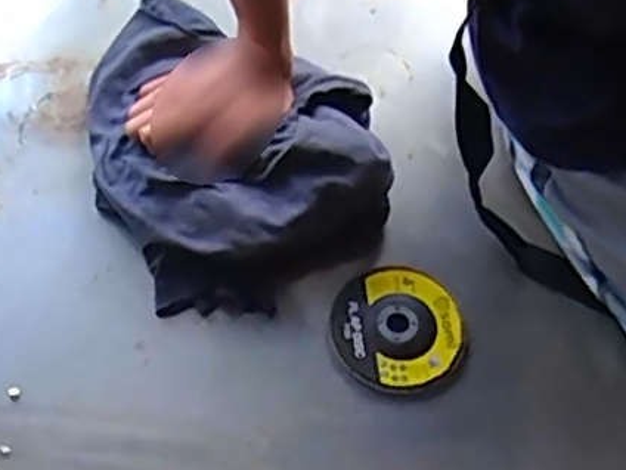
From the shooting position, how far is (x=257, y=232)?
1.970ft

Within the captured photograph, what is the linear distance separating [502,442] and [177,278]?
0.809 feet

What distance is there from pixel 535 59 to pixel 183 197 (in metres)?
0.253

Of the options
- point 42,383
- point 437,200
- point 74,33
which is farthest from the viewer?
point 74,33

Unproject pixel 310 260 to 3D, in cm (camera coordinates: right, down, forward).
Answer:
(-0.2, 1.9, 61.6)

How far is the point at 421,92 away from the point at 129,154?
24.6 centimetres

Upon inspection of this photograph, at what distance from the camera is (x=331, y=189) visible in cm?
60.5

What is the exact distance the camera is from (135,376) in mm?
588

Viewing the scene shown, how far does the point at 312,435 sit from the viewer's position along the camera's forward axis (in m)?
0.572

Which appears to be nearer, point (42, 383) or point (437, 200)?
point (42, 383)

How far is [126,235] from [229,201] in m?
0.089

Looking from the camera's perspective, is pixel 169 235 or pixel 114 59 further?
pixel 114 59

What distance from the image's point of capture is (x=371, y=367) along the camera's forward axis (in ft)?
1.946

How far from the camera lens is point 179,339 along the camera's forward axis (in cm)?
60.2

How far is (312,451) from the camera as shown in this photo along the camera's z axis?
0.566m

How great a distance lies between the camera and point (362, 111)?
664mm

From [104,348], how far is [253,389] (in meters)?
0.111

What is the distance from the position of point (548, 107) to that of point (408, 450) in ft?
0.770

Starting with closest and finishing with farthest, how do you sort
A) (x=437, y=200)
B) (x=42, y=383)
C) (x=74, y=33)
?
(x=42, y=383) < (x=437, y=200) < (x=74, y=33)

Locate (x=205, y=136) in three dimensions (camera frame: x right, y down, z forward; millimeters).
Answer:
(-79, -73, 627)

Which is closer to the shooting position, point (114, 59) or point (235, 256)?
point (235, 256)

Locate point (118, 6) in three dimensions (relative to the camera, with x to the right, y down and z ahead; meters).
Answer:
(-0.171, -0.201, 0.740)

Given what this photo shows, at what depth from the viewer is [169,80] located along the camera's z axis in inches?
26.43
